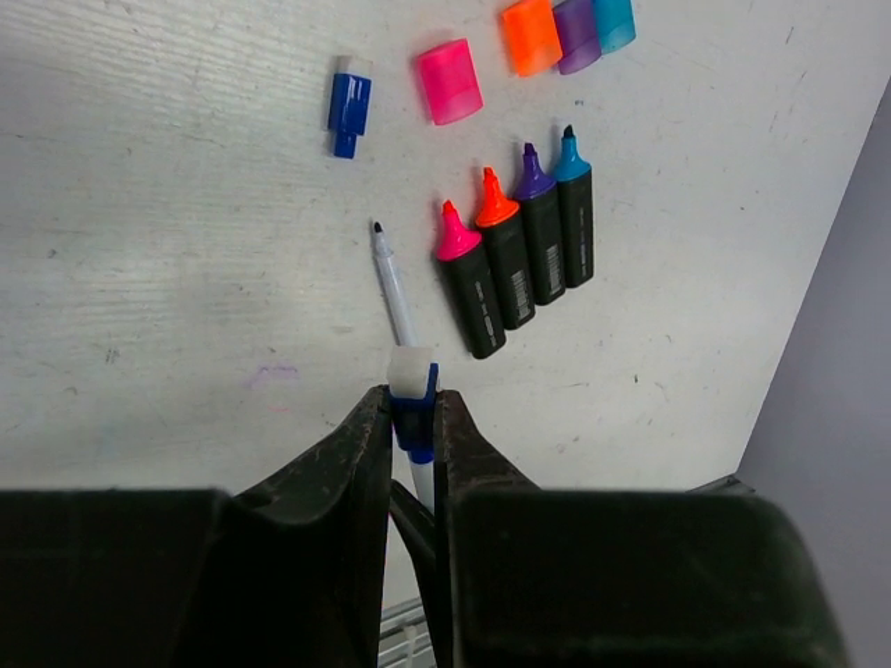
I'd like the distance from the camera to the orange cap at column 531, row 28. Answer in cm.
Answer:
Around 25.8 cm.
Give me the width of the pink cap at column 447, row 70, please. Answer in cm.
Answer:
Around 2.5 cm.
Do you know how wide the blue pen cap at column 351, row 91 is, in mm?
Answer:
Around 15 mm.
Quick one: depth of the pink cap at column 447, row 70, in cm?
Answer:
Around 24.2 cm.
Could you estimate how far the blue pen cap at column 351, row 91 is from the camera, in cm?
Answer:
Around 22.3 cm.
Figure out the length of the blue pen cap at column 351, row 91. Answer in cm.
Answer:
Around 3.9 cm.
